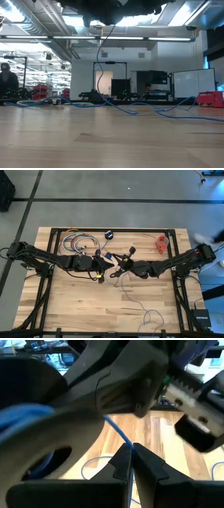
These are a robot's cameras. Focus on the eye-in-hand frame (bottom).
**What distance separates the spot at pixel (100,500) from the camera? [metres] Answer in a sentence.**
The range from the camera to the spot at pixel (100,500) is 0.036 m.

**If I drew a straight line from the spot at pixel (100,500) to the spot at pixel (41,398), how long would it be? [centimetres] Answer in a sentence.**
The vector from the spot at pixel (100,500) to the spot at pixel (41,398) has a length of 6.7 cm.

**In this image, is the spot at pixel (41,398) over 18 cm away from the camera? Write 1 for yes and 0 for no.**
0

